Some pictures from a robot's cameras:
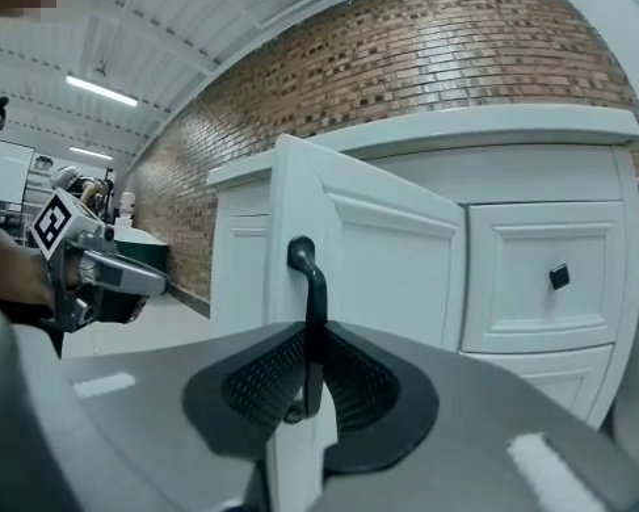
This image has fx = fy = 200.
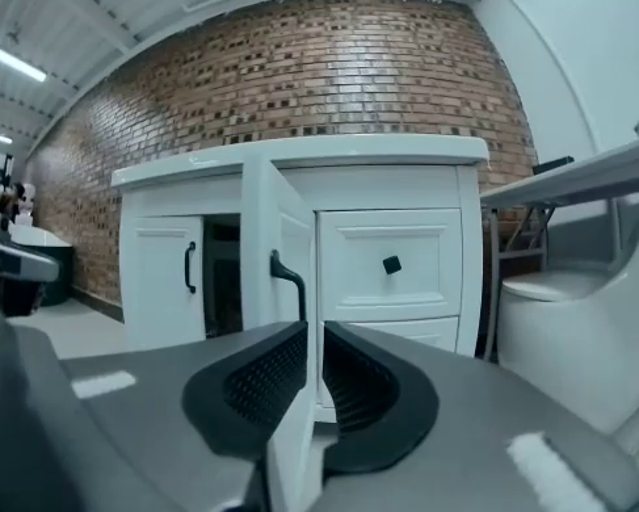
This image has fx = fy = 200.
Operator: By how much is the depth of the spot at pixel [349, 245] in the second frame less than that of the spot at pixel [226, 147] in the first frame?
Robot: 0.96 m
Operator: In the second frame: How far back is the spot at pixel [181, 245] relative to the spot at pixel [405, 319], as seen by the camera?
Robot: About 0.06 m
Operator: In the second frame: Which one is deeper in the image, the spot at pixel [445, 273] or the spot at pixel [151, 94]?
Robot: The spot at pixel [151, 94]
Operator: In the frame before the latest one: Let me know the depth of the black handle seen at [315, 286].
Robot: About 0.11 m
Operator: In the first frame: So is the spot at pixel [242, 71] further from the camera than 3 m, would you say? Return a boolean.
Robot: False
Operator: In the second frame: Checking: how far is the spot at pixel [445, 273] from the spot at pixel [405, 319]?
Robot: About 0.12 m
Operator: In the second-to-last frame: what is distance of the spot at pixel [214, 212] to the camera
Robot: About 1.40 m
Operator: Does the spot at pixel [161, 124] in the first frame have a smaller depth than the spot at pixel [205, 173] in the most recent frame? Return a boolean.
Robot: False
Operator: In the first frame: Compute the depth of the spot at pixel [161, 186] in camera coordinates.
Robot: About 2.09 m
